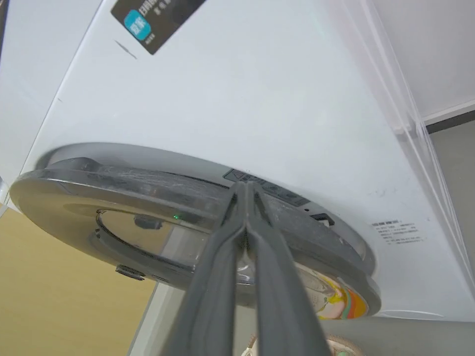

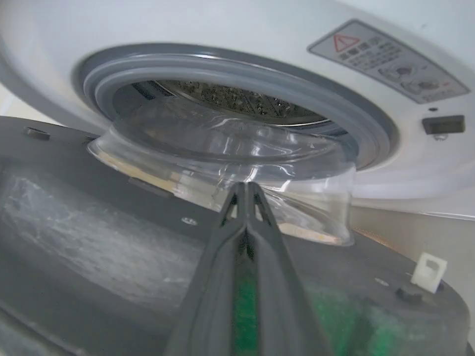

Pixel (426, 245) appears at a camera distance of 518 mm.
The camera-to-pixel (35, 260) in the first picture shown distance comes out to 948 mm.
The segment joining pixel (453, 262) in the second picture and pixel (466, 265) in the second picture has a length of 19 mm.
